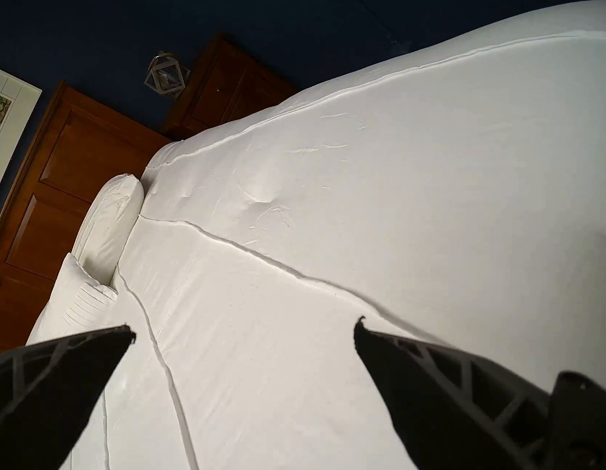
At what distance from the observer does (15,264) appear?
1633 millimetres

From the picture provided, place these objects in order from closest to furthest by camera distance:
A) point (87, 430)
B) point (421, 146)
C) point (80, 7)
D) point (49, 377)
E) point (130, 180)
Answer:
point (49, 377)
point (421, 146)
point (87, 430)
point (130, 180)
point (80, 7)

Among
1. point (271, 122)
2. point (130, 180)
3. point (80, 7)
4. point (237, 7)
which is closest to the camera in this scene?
point (271, 122)

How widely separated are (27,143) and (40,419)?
7.203ft

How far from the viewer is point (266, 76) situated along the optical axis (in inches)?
70.96

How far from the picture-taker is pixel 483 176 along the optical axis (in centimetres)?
23.6

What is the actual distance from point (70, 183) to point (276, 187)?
1.768 metres

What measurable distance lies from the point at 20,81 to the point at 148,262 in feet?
5.173

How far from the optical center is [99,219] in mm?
1247

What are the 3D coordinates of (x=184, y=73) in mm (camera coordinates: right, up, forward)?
(-624, 883, 1810)

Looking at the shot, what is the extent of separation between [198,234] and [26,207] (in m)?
1.617

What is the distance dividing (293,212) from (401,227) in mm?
159

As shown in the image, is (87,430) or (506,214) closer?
(506,214)

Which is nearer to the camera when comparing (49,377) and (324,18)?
(49,377)

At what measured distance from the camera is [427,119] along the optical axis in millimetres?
302

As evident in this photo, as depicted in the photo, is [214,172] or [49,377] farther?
[214,172]

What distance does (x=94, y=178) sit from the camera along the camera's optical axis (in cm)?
179.7

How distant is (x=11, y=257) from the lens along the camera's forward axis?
1617 mm

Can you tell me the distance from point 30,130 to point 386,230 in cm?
212.4

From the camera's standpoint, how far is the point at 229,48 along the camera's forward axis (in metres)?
1.684

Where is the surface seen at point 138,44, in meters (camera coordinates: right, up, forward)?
(-0.876, 1.054, 1.758)

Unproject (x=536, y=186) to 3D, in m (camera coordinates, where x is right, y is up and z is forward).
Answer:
(0.135, 0.028, 0.207)

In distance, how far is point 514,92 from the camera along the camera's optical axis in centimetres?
24.7
